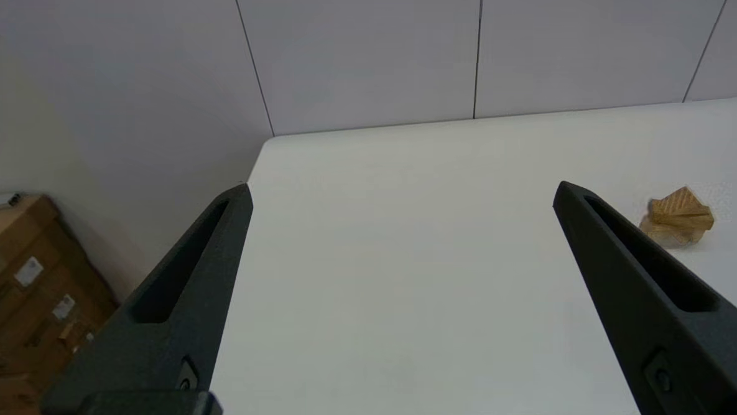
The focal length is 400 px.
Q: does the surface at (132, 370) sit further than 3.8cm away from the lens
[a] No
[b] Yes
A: [b] Yes
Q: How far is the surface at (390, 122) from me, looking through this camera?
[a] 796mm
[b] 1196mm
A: [a] 796mm
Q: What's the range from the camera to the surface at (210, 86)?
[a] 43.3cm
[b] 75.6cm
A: [b] 75.6cm
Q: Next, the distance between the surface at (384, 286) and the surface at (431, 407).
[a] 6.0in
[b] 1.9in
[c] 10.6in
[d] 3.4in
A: [a] 6.0in
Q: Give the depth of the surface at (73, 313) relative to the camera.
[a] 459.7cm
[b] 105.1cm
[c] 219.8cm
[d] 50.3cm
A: [b] 105.1cm
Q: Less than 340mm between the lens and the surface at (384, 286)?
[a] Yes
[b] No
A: [b] No
